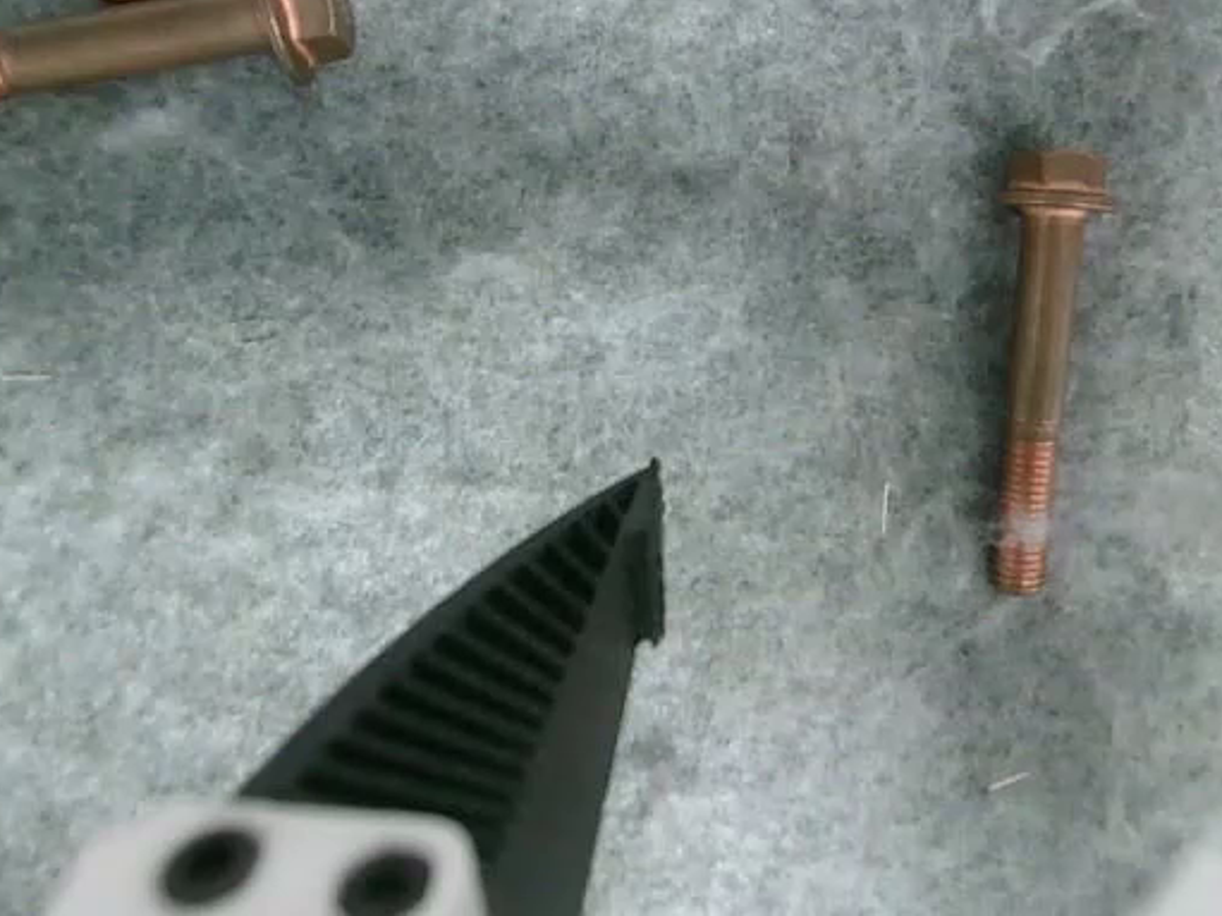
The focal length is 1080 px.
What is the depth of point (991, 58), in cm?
18.3
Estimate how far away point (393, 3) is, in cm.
16.7
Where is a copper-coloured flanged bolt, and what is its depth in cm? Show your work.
Pixel: (1053, 185)
Edges: (1047, 571), (1058, 152)
Size in the image = sqrt((1058 - 1047)^2 + (571 - 152)^2) = 419 px
True size ≈ 7.1 cm
Distance = focal length * true size / size in the image = 1080 * 7.1 / 419 = 18.3 cm
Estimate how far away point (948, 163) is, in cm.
18.3
